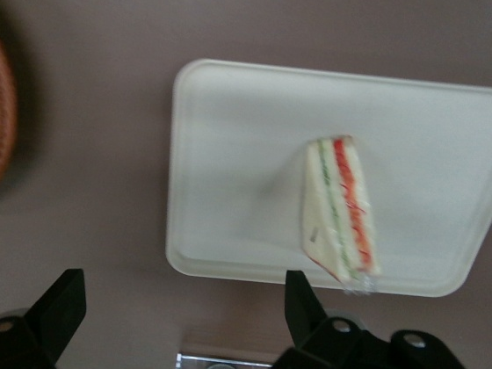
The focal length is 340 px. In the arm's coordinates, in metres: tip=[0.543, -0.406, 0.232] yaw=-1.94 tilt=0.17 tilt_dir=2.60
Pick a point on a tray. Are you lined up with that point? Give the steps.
Tray: at (244, 122)
Going straight down, the gripper lands at: (207, 143)
Gap right in the picture ≈ 0.041 m
Gap up in the picture ≈ 0.023 m
Picture right, in the arm's axes = (cos(yaw), sin(yaw)) = (cos(-1.94), sin(-1.94)) = (-0.361, -0.933)
Picture up, in the arm's axes = (-sin(yaw), cos(yaw)) = (0.933, -0.361)
Move = gap right × picture right + gap up × picture up = 0.041 × (-0.361, -0.933) + 0.023 × (0.933, -0.361) = (0.007, -0.047) m
New position = tip + move = (0.543, -0.406) + (0.007, -0.047) = (0.550, -0.453) m
Distance to move = √(0.007² + (-0.047)²) = 0.048 m
Lined up (within 0.02 m)? 0.048 ≥ 0.02, so no
